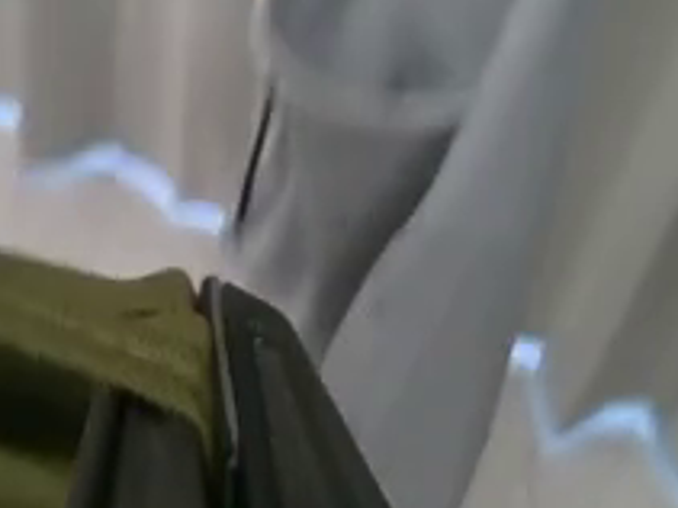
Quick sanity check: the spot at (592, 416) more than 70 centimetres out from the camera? Yep
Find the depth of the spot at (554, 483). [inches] 50.5
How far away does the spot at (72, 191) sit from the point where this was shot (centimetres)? 150.1
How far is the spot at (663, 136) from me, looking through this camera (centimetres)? 114.0
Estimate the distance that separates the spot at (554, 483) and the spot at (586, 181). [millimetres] 356
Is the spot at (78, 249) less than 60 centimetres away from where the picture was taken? Nope
